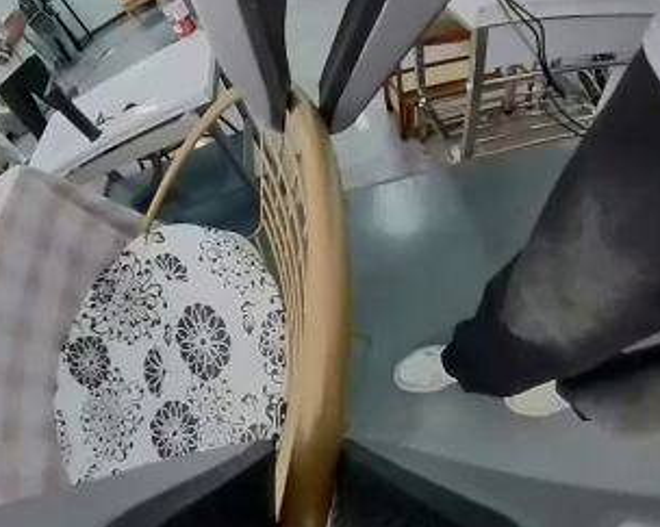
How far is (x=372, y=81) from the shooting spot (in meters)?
0.13

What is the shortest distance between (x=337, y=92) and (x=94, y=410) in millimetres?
481

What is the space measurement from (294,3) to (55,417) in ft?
11.59

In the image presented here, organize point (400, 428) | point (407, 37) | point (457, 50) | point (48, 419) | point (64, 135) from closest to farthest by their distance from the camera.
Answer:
point (407, 37)
point (48, 419)
point (400, 428)
point (64, 135)
point (457, 50)

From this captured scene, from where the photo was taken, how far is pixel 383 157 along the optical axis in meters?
1.50

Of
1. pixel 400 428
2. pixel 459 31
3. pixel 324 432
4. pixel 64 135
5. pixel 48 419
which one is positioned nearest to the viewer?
pixel 324 432

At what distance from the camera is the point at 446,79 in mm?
1270

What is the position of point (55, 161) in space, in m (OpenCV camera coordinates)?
(-0.798, -0.314, 0.760)

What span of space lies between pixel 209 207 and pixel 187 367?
0.75m

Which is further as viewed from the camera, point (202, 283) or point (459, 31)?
point (459, 31)

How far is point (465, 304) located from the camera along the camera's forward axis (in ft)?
2.69

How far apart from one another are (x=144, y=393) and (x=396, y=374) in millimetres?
568

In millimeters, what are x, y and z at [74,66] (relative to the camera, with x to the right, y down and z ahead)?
(-3742, -3051, 3693)

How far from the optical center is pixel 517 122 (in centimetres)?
138.0

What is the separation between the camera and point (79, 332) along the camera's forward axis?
431 millimetres

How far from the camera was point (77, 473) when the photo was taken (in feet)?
1.10

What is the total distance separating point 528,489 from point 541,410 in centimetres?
79.1

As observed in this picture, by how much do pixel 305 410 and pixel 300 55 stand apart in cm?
253.6

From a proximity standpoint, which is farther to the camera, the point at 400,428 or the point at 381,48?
the point at 400,428

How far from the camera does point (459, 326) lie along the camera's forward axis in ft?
2.07

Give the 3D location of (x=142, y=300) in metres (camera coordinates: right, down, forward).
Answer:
(-0.276, 0.053, 0.435)

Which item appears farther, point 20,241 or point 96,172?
point 96,172

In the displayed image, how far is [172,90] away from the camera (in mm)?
772
